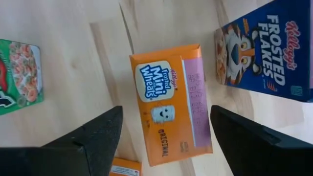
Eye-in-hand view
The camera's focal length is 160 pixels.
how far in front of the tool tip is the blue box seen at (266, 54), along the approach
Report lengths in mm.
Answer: 33
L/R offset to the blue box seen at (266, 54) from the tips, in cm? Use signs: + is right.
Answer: 7.9
